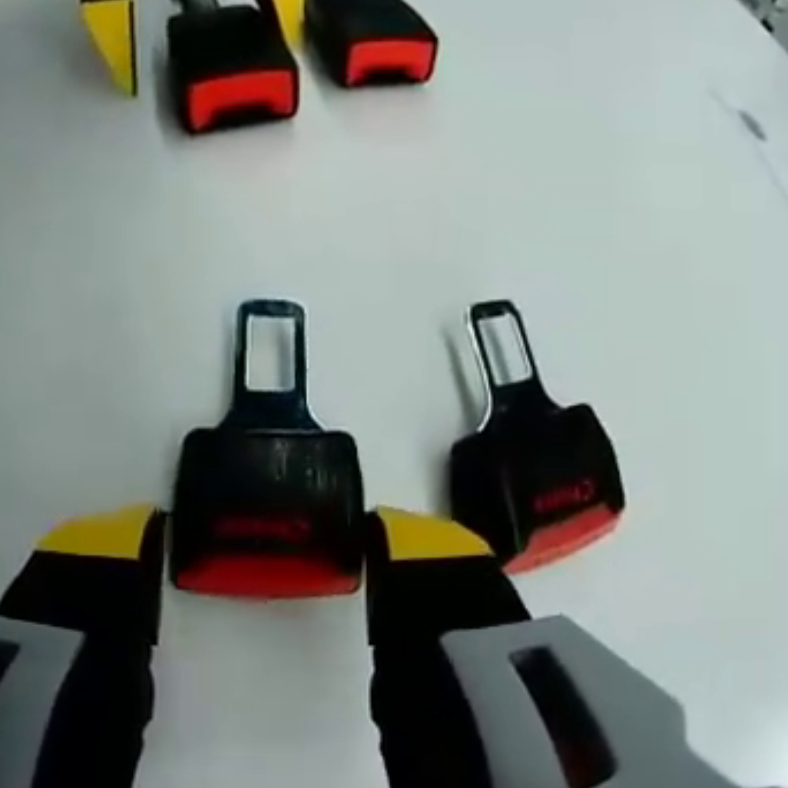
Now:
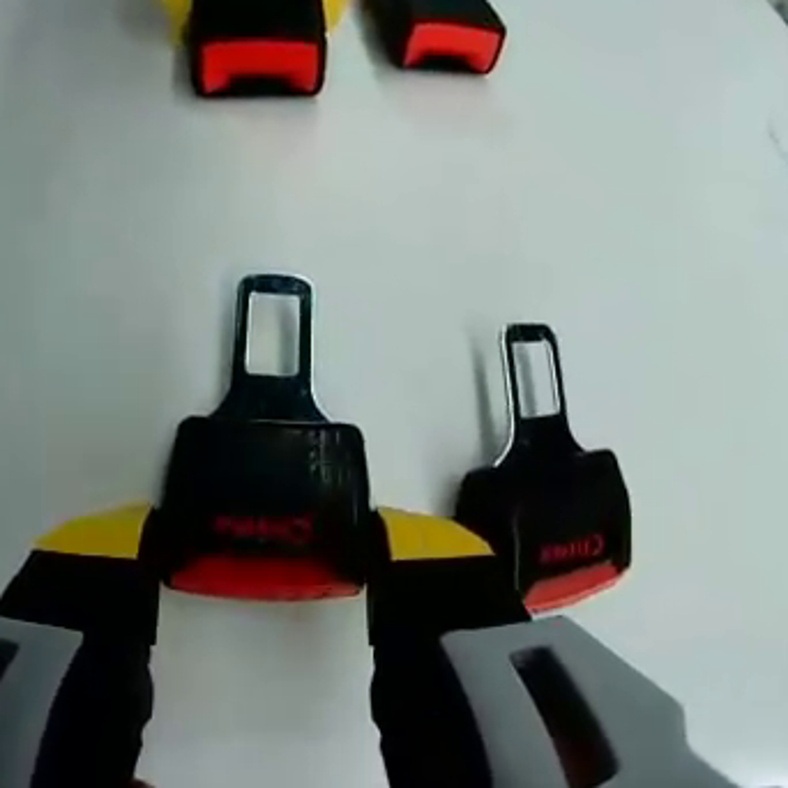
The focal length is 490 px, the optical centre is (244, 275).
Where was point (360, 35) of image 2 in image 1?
[306, 61]
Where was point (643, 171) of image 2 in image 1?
[587, 149]
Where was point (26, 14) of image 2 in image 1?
out of view
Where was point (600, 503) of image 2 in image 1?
[585, 455]
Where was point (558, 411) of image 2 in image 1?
[531, 375]
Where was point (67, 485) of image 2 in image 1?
[87, 509]
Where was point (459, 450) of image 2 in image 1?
[444, 425]
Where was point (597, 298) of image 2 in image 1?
[556, 272]
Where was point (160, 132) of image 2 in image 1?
[130, 175]
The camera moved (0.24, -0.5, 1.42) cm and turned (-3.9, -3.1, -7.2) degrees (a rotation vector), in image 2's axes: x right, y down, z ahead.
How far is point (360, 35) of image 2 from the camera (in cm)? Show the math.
Match in image 1: (306, 61)
Lens distortion: too large to triangulate
Depth ≈ 21.3 cm
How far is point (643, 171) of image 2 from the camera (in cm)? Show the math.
Match in image 1: (587, 149)
Lens distortion: too large to triangulate
Depth ≈ 18.7 cm
